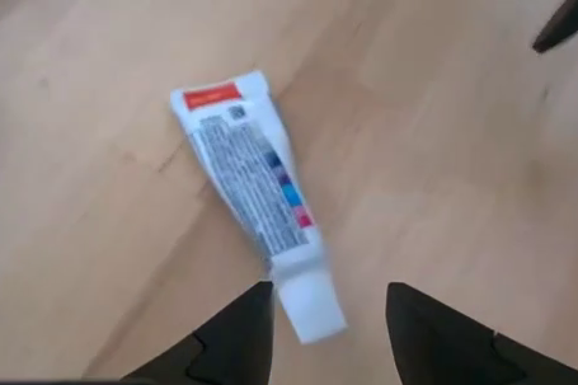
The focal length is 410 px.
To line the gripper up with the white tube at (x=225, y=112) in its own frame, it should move 1 inch to the left and 2 inches up.
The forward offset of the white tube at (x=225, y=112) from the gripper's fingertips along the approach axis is 2 inches.
